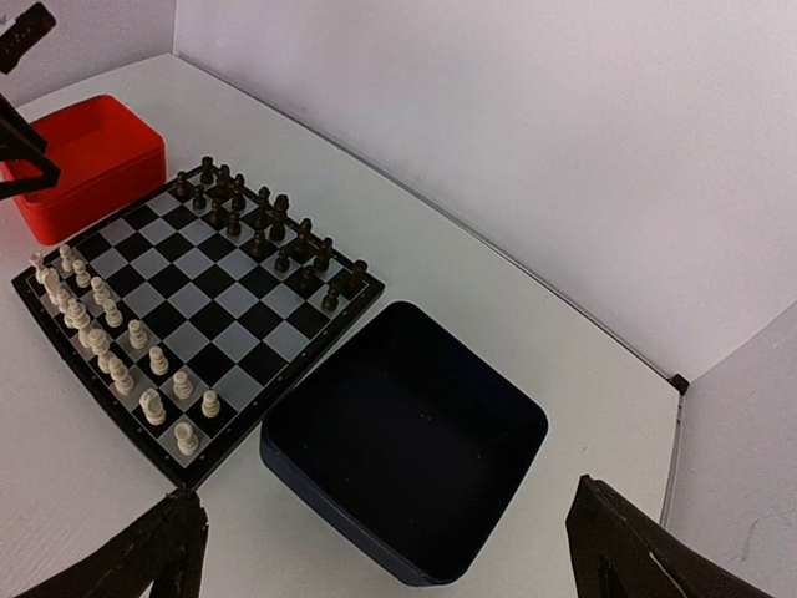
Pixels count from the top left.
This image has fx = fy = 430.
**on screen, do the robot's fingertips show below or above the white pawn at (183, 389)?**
below

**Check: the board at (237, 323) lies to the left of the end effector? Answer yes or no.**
yes

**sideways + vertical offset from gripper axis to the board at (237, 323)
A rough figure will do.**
left: 134 mm and down: 96 mm

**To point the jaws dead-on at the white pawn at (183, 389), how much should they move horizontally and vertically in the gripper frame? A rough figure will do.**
left: 159 mm and down: 111 mm

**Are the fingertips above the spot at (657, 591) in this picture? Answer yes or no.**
yes

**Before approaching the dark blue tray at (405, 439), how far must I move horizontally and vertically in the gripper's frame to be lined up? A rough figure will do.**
right: 17 mm and down: 186 mm

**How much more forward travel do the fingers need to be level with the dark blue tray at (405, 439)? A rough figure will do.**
213 mm

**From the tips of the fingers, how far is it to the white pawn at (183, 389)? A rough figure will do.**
267 mm

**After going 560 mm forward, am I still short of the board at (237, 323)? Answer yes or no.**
no

